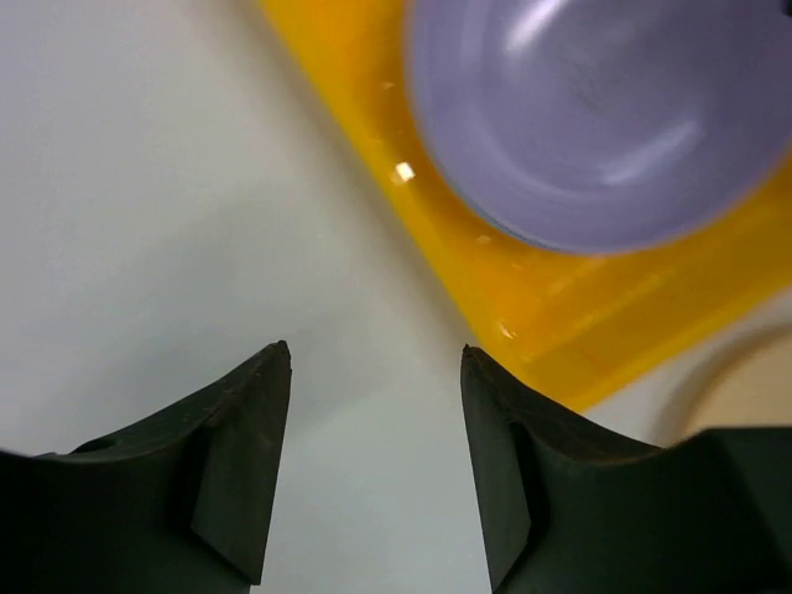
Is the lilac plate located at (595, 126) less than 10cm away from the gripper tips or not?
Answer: no
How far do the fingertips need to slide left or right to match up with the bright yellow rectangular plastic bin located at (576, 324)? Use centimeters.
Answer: right: 12.5
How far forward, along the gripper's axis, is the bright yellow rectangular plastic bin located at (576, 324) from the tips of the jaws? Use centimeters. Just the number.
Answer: 11.2
